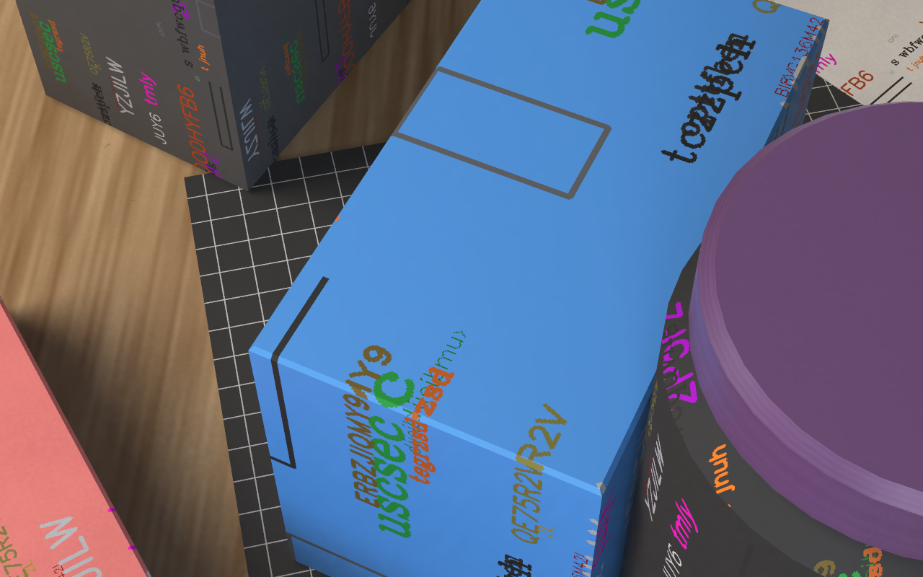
Input: please estimate depth for the spot at pixel (913, 462)
I need it in inches.
Output: Approx. 7.5 in.
Input: Which is at less depth: the box at (515, 285) or the spot at pixel (913, 454)?
Output: The spot at pixel (913, 454).
Input: Estimate, in the real 3D scene, the distance from the spot at pixel (712, 195) to the spot at pixel (913, 462). I need it in inches.
Output: Approx. 3.8 in.
Input: What's the depth to the spot at pixel (563, 508), in inches?
Output: Approx. 10.0 in.
Input: camera to the spot at pixel (161, 100) distance pls
I need it in inches.
Output: Approx. 14.7 in.
